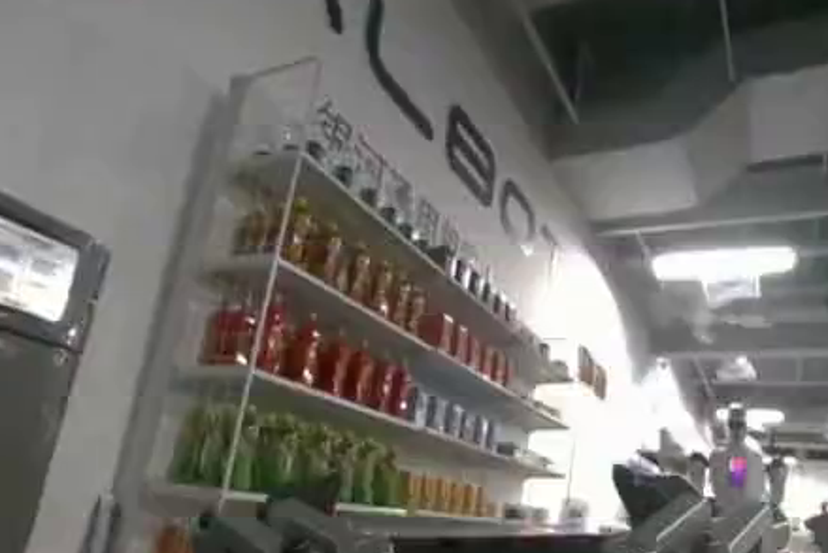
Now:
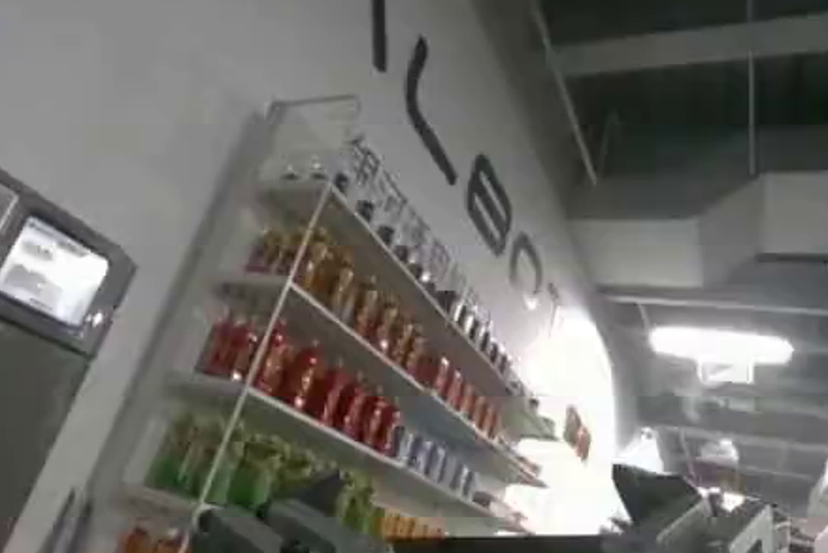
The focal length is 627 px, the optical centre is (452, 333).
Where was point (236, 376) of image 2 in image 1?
[241, 361]
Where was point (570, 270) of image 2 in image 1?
[562, 210]
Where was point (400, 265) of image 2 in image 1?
[388, 226]
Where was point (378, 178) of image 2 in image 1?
[352, 142]
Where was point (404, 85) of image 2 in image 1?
[364, 43]
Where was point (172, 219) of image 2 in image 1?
[149, 213]
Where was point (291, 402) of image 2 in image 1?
[300, 379]
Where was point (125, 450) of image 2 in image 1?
[143, 450]
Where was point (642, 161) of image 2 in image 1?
[619, 87]
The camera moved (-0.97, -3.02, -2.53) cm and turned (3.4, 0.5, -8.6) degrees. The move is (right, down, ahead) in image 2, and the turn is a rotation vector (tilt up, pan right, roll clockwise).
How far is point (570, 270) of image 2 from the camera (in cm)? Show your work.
Match in image 1: (562, 210)
Lens distortion: small
With the camera's turn undone = (562, 210) rotated by (-3.4, -0.5, 8.6) degrees = (570, 265)
Disparity in y = 265 − 270 = -5 px, too small to triangulate
Depth by eye ≈ 496.9 cm
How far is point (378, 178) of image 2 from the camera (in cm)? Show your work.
Match in image 1: (352, 142)
Lens distortion: small
With the camera's turn undone = (352, 142) rotated by (-3.4, -0.5, 8.6) degrees = (375, 169)
Disparity in y = 169 − 178 = -9 px, too small to triangulate
Depth by eye ≈ 260.7 cm
